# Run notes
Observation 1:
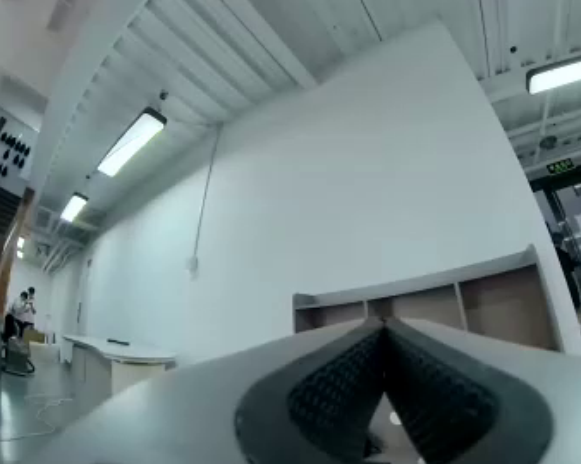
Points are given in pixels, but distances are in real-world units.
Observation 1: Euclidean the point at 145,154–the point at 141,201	0.70m
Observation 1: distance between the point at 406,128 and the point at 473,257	0.69m
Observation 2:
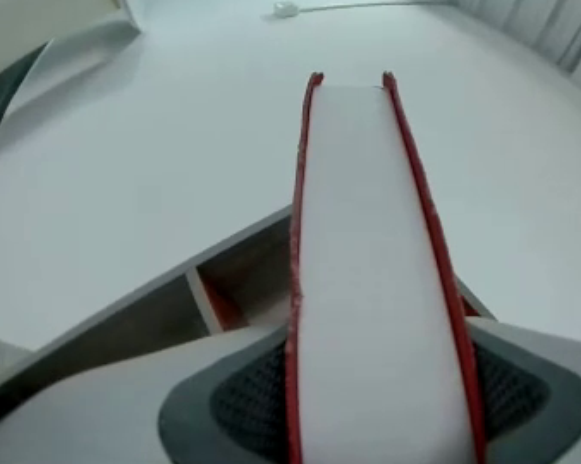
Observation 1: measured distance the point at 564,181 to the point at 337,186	3.12m
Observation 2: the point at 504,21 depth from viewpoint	0.91m
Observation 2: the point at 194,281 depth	0.28m
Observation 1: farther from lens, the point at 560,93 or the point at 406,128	The point at 560,93
